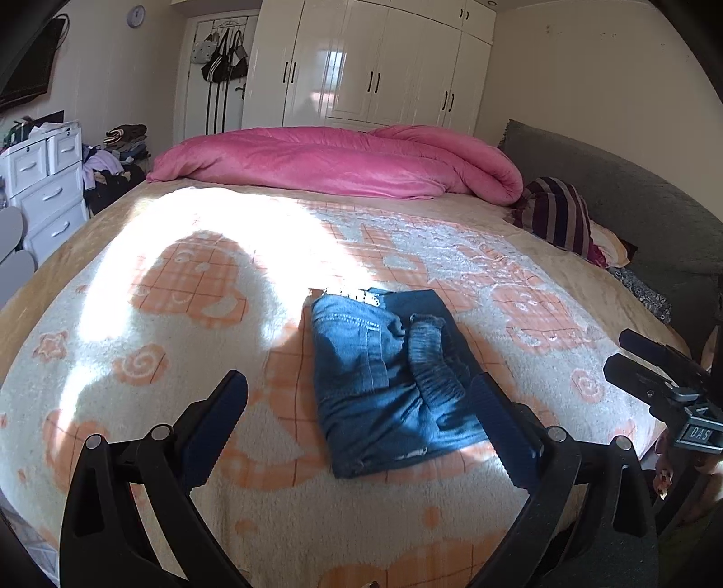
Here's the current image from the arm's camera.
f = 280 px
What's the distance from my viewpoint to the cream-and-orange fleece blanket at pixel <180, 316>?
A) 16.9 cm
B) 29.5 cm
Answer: B
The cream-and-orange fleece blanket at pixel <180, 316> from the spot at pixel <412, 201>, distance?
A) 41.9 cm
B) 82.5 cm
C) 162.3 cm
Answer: B
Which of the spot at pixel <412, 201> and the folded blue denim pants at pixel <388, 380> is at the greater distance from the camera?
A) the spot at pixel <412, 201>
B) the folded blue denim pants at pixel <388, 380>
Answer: A
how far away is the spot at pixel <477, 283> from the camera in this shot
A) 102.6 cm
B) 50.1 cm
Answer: B
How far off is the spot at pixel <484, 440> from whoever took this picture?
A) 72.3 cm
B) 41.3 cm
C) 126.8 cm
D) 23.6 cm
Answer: D
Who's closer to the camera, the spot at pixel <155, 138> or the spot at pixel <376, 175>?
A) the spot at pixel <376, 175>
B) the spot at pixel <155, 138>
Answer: A
